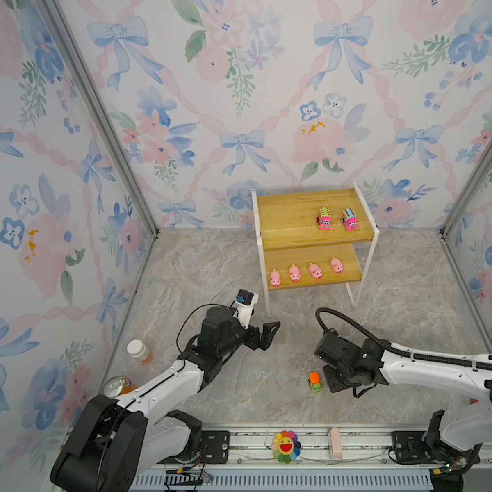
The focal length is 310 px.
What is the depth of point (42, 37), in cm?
69.6
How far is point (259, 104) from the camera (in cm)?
89.9
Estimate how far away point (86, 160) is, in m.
0.849
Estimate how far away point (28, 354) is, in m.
0.643
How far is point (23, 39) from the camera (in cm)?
63.9
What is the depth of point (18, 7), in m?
0.627
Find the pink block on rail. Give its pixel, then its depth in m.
(336, 441), 0.749 m
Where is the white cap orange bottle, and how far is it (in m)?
(135, 348), 0.838 m
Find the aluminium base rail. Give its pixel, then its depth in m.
(263, 459), 0.744 m
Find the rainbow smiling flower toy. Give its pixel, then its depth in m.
(285, 445), 0.749 m
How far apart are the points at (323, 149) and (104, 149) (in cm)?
68.2
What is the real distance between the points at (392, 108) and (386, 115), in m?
0.027
